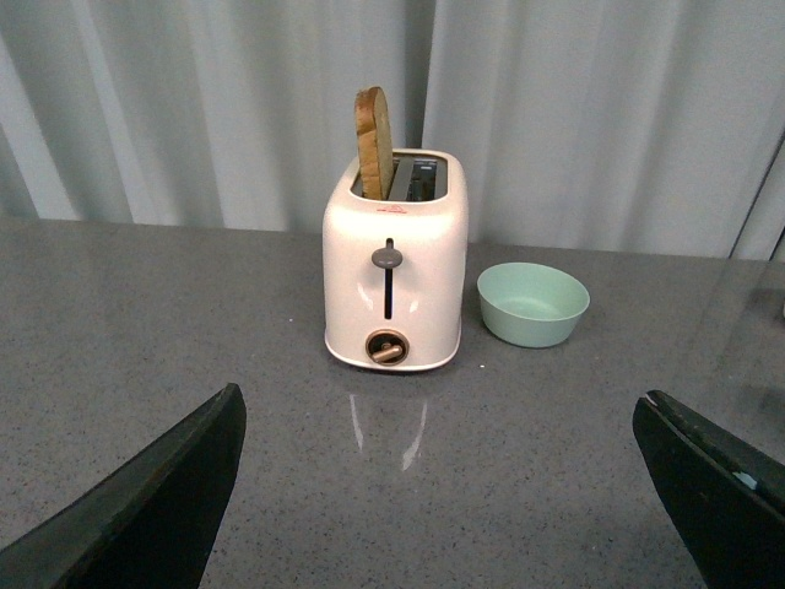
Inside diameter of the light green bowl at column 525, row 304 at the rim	12.0 cm
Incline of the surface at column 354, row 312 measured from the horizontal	89 deg
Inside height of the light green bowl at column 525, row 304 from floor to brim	4.2 cm
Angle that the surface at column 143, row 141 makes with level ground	88 deg
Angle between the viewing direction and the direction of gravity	59 deg
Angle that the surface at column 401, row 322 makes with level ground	90 deg
